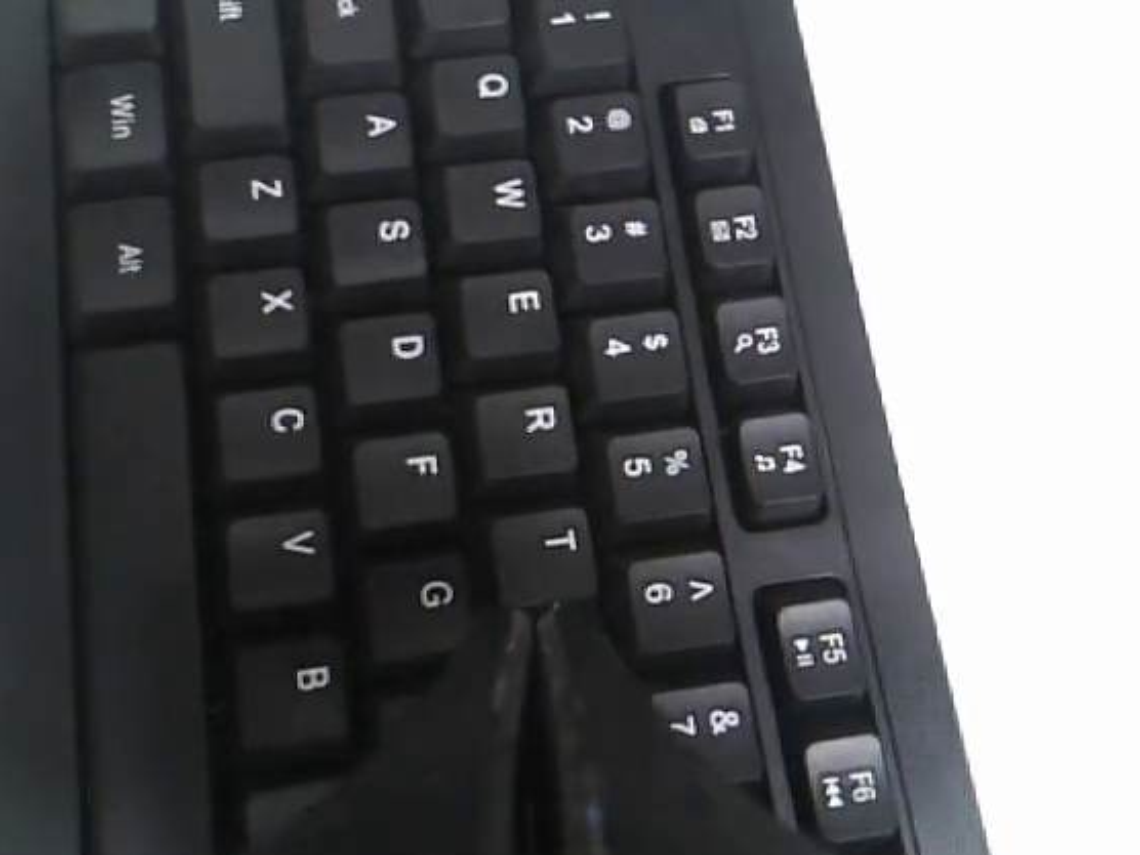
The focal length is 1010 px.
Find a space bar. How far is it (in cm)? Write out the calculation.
Pixel: (144, 702)
Endpoints: (83, 641), (200, 635)
Size in the image = sqrt((200 - 83)^2 + (641 - 635)^2) = 117 px
Real size: about 1.7 cm
Depth = focal length * real size / size in the image = 1010 * 1.7 / 117 = 14.7 cm
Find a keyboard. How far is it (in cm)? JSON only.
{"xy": [386, 318], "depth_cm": 15.4}
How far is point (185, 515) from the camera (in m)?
0.146
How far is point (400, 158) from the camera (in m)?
0.161
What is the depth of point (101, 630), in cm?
14.4
